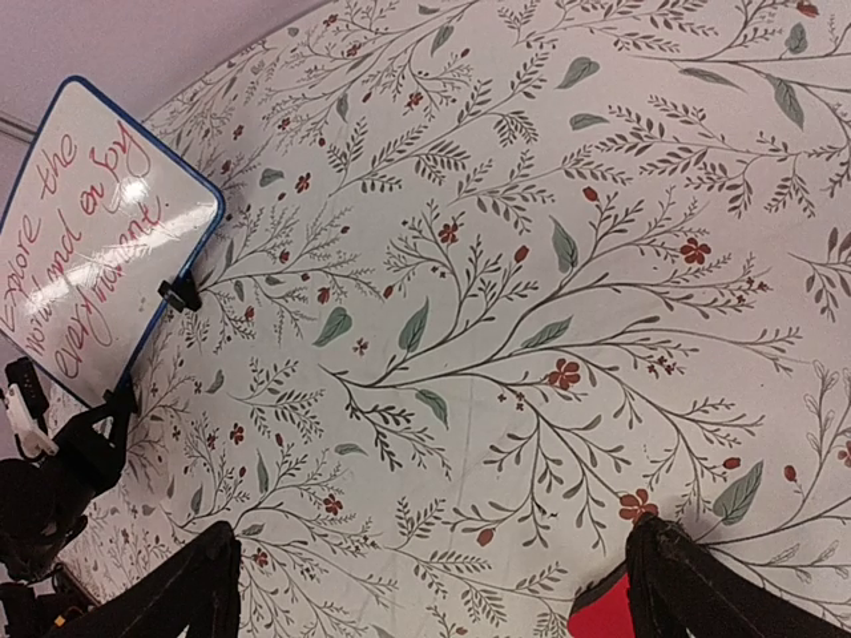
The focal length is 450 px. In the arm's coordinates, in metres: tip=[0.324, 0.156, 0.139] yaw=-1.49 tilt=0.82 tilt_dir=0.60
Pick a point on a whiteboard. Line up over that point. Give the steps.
Whiteboard: pixel (108, 218)
Where the gripper would land: (560, 479)
Gap right in the picture ≈ -0.351 m
Gap up in the picture ≈ 0.203 m
Picture right, in the arm's axes = (cos(yaw), sin(yaw)) = (cos(-1.49), sin(-1.49)) = (0.081, -0.997)
Picture up, in the arm's axes = (-sin(yaw), cos(yaw)) = (0.997, 0.081)
Move = gap right × picture right + gap up × picture up = -0.351 × (0.081, -0.997) + 0.203 × (0.997, 0.081) = (0.174, 0.366) m
Goal = tip + move = (0.324, 0.156) + (0.174, 0.366) = (0.498, 0.522) m
Length of the move = √(0.174² + 0.366²) = 0.405 m
Lined up before the move (within 0.02 m)? 0.405 ≥ 0.02, so no
